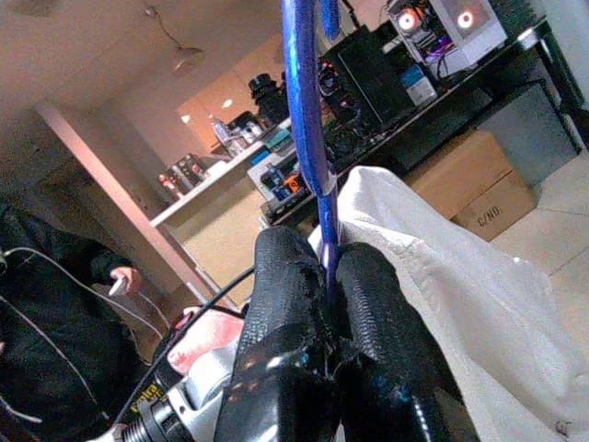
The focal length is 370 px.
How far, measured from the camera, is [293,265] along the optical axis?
0.230ft

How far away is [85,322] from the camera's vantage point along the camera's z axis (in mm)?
1052

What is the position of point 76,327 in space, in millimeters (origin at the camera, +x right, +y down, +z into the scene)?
(-600, 308, 1030)

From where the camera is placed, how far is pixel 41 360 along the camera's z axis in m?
0.945

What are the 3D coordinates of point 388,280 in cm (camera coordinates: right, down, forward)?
(1.9, 1.3, 7.5)

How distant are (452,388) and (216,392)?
248 mm

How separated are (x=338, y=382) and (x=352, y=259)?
0.091ft

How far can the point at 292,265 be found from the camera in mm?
70

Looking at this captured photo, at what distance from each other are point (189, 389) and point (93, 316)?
96.4cm

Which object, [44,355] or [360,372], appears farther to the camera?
[44,355]

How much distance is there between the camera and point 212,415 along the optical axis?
0.878 ft

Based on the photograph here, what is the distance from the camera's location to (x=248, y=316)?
0.068 metres

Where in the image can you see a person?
(55, 305)

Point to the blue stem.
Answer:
[304, 138]

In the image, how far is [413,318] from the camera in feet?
0.217

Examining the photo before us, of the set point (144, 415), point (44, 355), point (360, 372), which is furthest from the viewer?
point (44, 355)

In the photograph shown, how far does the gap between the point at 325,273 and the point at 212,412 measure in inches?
9.42

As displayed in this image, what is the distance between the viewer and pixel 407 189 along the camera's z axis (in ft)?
0.784
